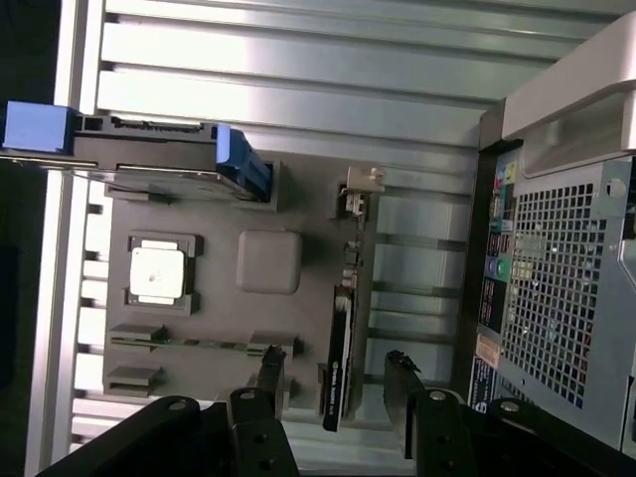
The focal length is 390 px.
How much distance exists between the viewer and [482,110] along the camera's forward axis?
0.322 m

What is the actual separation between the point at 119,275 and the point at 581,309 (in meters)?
0.321

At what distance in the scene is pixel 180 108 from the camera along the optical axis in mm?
326

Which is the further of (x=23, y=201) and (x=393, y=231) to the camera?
(x=23, y=201)

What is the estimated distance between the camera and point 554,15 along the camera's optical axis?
32.0 cm

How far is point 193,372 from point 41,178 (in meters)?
1.228

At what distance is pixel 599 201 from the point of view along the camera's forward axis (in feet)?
0.572

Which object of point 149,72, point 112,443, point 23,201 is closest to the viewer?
point 112,443

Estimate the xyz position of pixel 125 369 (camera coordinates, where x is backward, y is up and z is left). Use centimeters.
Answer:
(-31.7, -10.3, 15.6)

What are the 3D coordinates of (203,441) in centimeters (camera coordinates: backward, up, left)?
(-9.5, -4.9, 2.8)

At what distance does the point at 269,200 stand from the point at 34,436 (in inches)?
11.63

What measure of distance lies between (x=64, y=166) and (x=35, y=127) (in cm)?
2.0

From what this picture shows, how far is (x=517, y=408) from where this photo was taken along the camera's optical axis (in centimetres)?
10.0

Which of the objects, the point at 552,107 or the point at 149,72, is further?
the point at 149,72

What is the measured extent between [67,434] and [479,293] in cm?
37.0

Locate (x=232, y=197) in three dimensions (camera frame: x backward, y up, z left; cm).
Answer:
(-27.5, 3.2, 6.0)

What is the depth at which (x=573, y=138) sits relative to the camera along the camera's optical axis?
22.8 cm

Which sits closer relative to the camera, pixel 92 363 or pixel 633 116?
pixel 633 116

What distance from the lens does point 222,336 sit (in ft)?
1.061

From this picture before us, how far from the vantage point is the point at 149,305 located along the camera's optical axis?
312 millimetres

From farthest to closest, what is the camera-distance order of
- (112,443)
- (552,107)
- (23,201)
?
1. (23,201)
2. (552,107)
3. (112,443)

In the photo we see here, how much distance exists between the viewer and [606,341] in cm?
17.4

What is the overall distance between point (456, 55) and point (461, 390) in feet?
0.899
